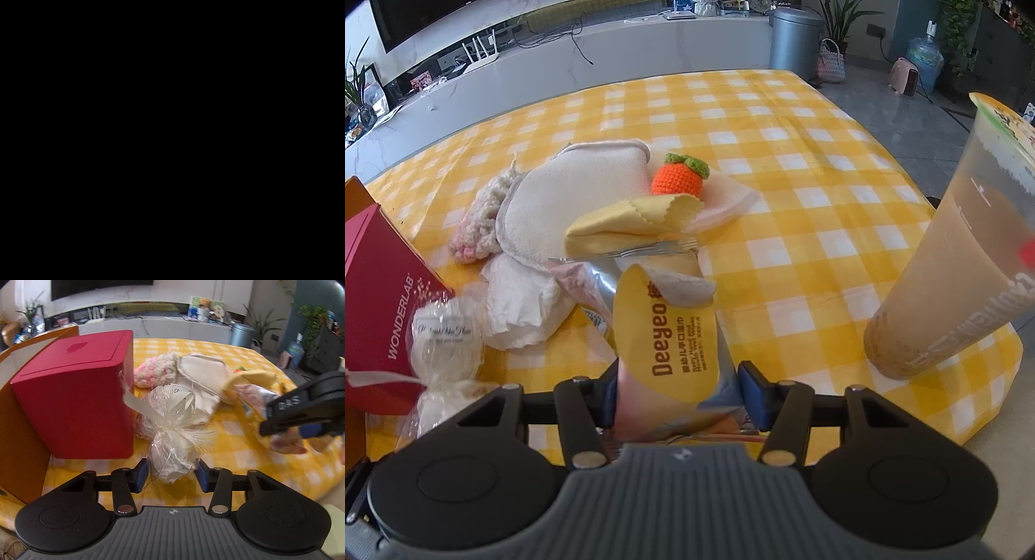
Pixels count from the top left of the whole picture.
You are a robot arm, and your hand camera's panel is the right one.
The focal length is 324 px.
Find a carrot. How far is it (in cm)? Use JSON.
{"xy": [678, 178], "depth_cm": 23.5}
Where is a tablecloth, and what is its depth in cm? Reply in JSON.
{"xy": [798, 180], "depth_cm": 27.9}
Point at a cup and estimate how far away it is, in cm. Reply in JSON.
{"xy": [957, 267], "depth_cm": 10.0}
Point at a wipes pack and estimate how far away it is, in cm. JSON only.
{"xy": [666, 336], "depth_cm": 11.0}
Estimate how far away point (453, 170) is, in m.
0.328
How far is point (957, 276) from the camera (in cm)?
10.2
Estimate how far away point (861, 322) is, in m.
0.204
